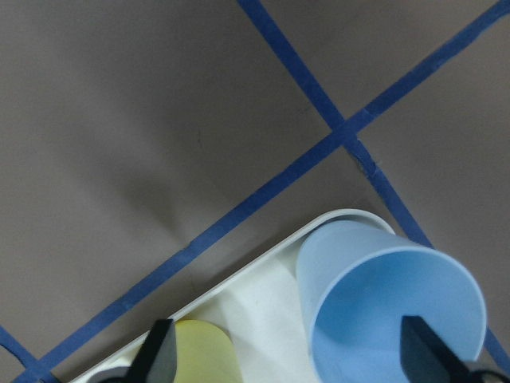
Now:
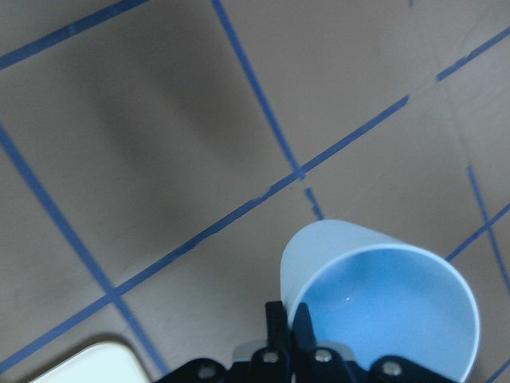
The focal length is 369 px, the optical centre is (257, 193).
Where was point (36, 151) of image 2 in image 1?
out of view
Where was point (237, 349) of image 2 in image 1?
moved
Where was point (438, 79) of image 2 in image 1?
out of view
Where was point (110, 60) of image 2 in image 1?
out of view
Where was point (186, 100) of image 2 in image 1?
out of view
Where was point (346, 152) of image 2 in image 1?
out of view
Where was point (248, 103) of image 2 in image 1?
out of view
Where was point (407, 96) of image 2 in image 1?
out of view
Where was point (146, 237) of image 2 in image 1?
[385, 28]
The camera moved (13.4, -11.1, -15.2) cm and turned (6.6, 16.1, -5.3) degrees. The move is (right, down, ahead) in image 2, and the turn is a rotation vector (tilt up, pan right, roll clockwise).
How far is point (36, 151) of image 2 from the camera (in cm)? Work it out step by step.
Same point in image 1: out of view, so can't triangulate
Estimated depth ≈ 34.4 cm
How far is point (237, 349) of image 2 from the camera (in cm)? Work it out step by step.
Same point in image 1: it moved, so can't triangulate
Estimated depth ≈ 12.3 cm
